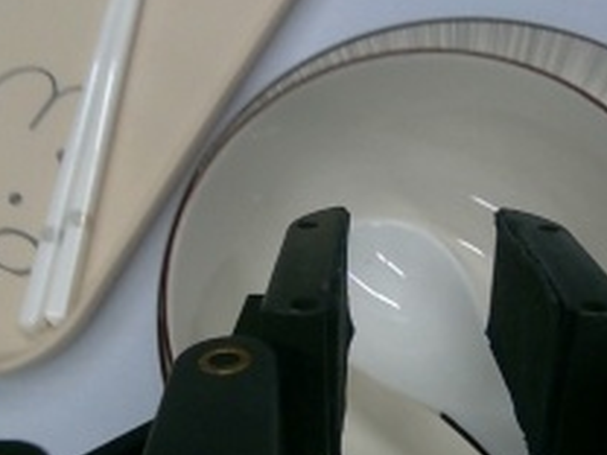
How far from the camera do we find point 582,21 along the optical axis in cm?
23.9

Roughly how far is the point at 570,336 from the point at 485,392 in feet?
0.41

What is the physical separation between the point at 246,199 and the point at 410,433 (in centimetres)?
8.6

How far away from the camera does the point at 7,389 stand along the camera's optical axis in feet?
0.69

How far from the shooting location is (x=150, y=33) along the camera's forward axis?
25.3 centimetres

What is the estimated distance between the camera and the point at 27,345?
0.693 ft

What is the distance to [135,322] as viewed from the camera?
8.40 inches

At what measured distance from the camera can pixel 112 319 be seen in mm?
214

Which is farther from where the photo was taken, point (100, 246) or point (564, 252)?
point (100, 246)

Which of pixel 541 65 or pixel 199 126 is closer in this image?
pixel 541 65

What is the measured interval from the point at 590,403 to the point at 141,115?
20.1 centimetres

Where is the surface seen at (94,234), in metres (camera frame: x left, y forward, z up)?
(0.071, 0.225, -0.003)

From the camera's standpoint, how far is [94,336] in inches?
8.36

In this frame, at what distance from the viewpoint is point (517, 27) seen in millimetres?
204

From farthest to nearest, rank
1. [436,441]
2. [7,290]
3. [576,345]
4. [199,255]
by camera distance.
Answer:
[7,290], [436,441], [199,255], [576,345]

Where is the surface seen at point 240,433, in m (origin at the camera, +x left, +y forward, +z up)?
(0.006, 0.059, -0.019)

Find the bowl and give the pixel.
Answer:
[436,153]

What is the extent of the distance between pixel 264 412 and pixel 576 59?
18.3 cm
